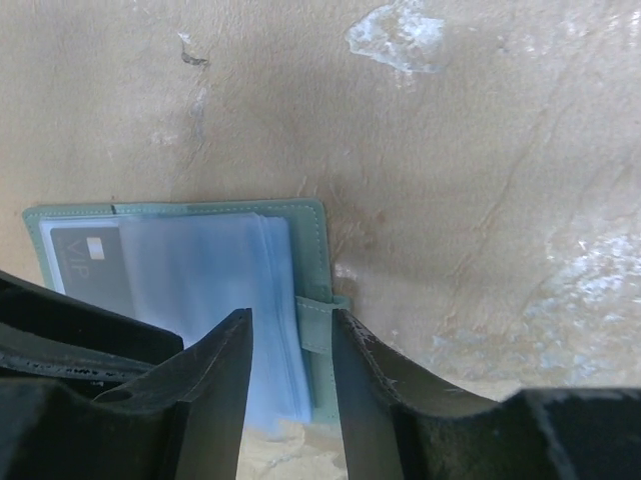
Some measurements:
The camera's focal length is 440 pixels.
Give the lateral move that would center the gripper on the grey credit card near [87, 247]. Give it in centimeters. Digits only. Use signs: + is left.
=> 10.1
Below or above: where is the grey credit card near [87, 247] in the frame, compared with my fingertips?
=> above
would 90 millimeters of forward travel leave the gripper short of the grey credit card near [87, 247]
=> no
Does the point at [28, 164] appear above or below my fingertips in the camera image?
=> above
